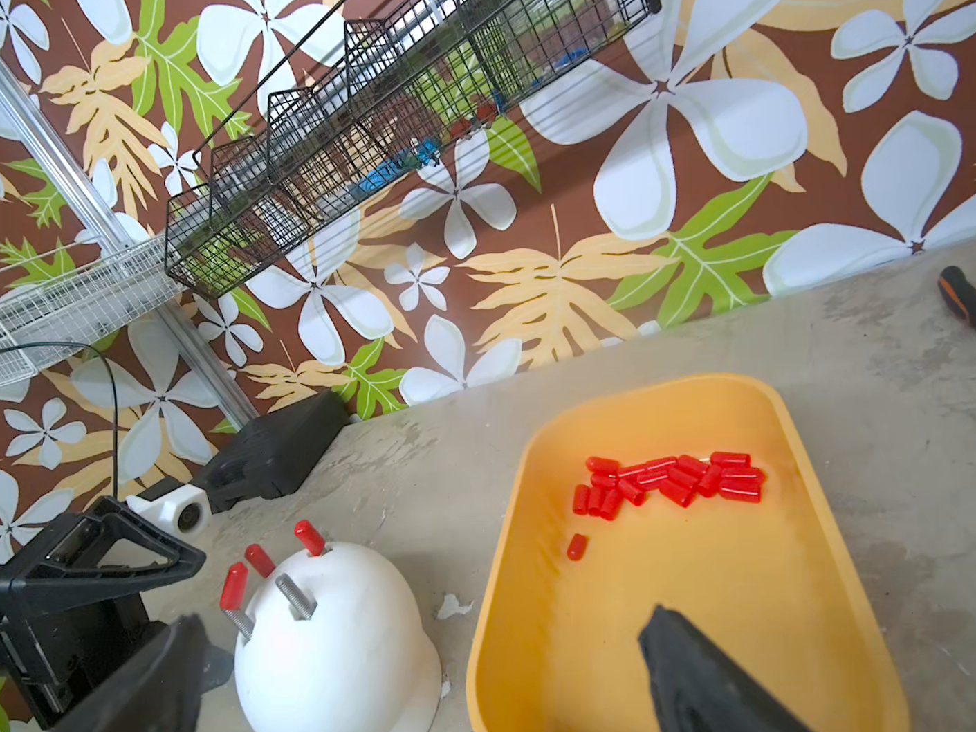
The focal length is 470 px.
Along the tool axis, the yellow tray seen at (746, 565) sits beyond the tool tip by thirteen centimetres.
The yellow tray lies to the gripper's right.
